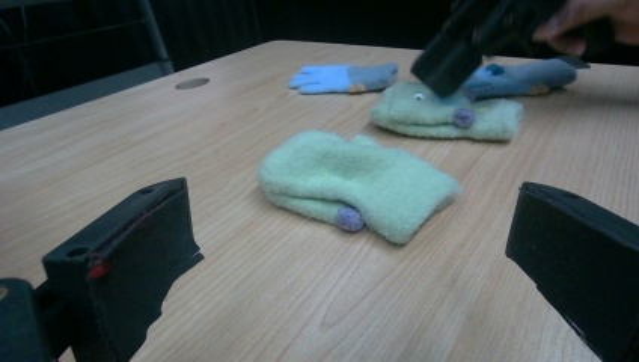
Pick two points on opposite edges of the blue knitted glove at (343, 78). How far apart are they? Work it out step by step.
Physical size ~ 12.9 cm
Edge pixels: (291, 80), (395, 77)
Size in the image = sqrt((395 - 291)**2 + (80 - 77)**2) = 104 px
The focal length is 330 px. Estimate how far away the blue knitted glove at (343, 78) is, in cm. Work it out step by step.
Depth = focal length * physical size / size in the image = 330 * 12.9 / 104 = 40.9 cm
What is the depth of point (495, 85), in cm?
31.6
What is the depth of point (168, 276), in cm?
8.3
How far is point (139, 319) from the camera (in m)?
0.071
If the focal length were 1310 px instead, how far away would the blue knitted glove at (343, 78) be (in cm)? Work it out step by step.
Depth = focal length * physical size / size in the image = 1310 * 12.9 / 104 = 162.5 cm
